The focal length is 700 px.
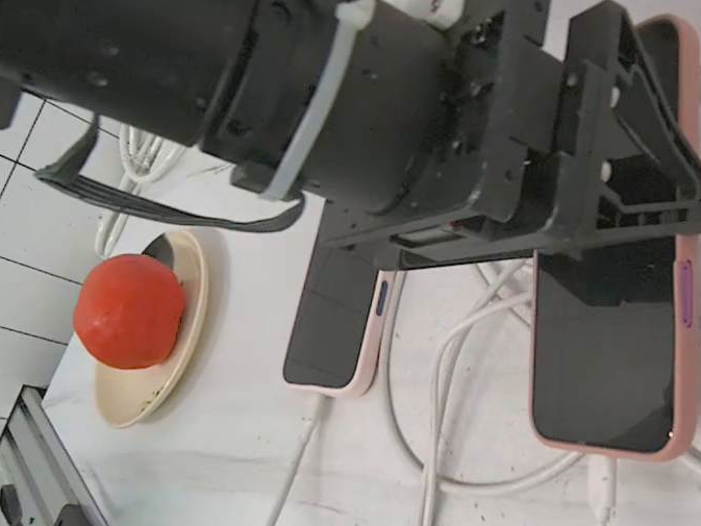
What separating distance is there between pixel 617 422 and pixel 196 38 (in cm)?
16.3

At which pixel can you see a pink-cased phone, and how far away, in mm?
(606, 352), 226 mm

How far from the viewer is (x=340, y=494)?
0.39m

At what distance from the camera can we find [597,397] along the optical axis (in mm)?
226

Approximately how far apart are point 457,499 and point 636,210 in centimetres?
18.0

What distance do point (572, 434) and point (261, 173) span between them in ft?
0.44

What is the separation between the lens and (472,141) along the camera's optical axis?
175 mm

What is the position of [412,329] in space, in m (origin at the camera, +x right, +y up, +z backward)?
(0.037, -0.035, -0.391)

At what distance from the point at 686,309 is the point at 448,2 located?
0.380 feet

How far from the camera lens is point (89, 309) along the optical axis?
0.57 metres

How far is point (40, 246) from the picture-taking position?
784mm

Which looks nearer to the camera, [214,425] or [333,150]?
[333,150]

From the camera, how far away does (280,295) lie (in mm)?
504

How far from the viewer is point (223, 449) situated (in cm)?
49.4

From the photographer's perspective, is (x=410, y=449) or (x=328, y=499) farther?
(x=328, y=499)

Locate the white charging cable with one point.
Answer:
(603, 504)

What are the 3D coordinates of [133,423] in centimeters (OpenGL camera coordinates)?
(-16.1, -11.6, -58.2)

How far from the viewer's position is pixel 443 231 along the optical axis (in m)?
0.19

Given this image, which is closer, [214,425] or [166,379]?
[214,425]
